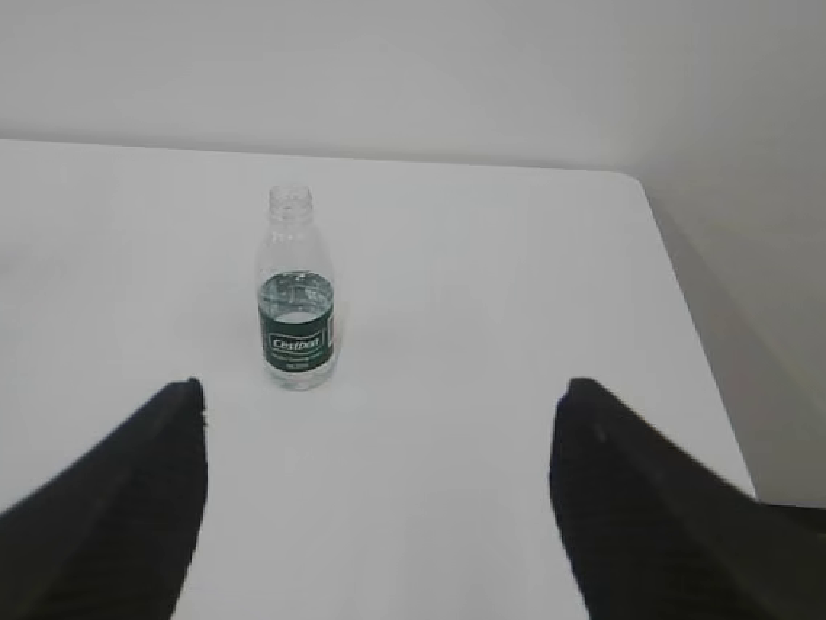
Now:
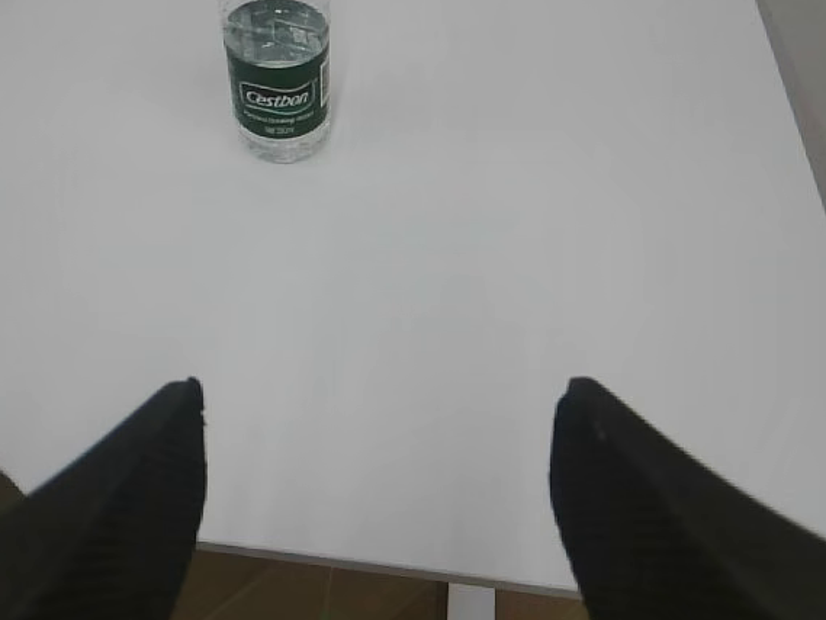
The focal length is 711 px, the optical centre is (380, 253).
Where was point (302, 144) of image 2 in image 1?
[315, 375]
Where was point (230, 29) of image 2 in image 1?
[262, 296]
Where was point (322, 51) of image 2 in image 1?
[329, 308]
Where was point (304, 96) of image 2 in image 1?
[315, 341]
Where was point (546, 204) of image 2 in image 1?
[500, 415]
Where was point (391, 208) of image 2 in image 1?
[381, 421]
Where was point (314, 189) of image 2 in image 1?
[323, 408]
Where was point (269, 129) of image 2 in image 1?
[289, 366]
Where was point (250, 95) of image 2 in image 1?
[276, 342]
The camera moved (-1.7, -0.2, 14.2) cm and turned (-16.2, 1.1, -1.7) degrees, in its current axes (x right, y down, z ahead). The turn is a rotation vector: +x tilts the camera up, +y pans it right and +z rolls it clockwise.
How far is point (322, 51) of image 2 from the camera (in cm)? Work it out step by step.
Match in image 1: (329, 308)
Lens distortion: small
Corrected for the turn = (329, 308) rotated by (16.2, -1.1, 1.7) degrees = (315, 103)
Shift in y = 103 − 51 = 52 px
Pixels from centre = 103 − 253 = -150 px
Depth = (focal length × move down − pixels from centre × move ahead) / shift = (711 × (-0.2) − (-150) × 14.2) / 52 = (-142.2 − (-2130)) / 52 = 1987.8 / 52 = 38.2 cm
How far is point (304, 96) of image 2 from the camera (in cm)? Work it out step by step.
Match in image 1: (315, 341)
Lens distortion: small
Corrected for the turn = (315, 341) rotated by (16.2, -1.1, 1.7) degrees = (301, 136)
Shift in y = 136 − 96 = 40 px
Pixels from centre = 136 − 253 = -117 px
Depth = (focal length × move down − pixels from centre × move ahead) / shift = (711 × (-0.2) − (-117) × 14.2) / 40 = (-142.2 − (-1661.4)) / 40 = 1519.2 / 40 = 38.0 cm
